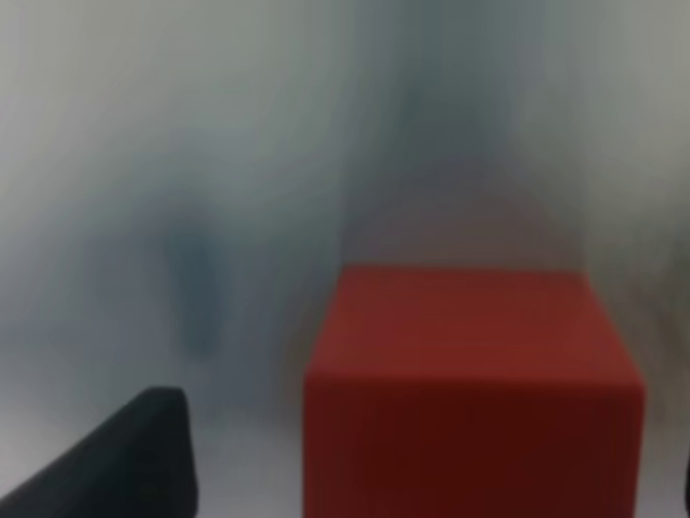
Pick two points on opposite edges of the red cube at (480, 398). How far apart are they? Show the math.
Actual span ≈ 4.5 cm
Edge pixels: (304, 398), (644, 398)
Span in the image = 644 - 304 = 340 px
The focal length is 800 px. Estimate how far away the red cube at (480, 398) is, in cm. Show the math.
Distance from the camera = focal length × actual span / span in the image = 800 × 4.5 / 340 = 10.6 cm
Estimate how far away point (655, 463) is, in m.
0.161
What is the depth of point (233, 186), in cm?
15.2
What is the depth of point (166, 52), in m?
0.146
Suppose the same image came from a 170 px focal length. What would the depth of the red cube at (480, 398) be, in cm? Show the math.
Distance from the camera = focal length × actual span / span in the image = 170 × 4.5 / 340 = 2.2 cm
